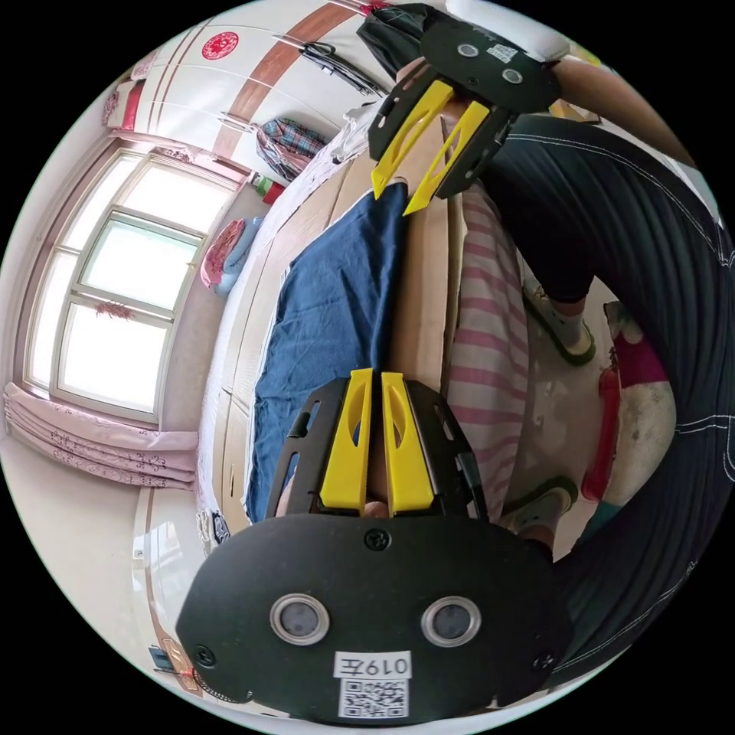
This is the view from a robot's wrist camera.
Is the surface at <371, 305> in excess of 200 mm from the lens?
yes
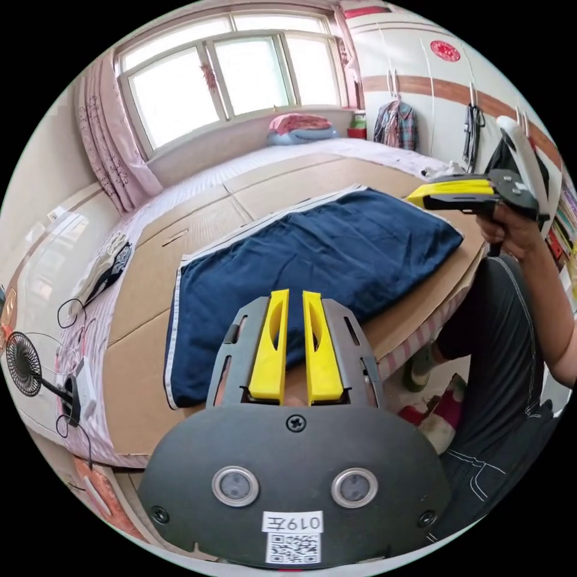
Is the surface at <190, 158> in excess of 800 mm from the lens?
yes
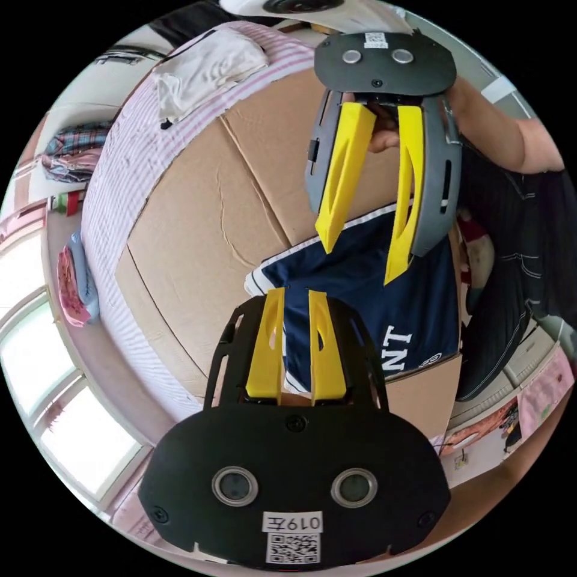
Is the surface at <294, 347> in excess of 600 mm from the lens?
no
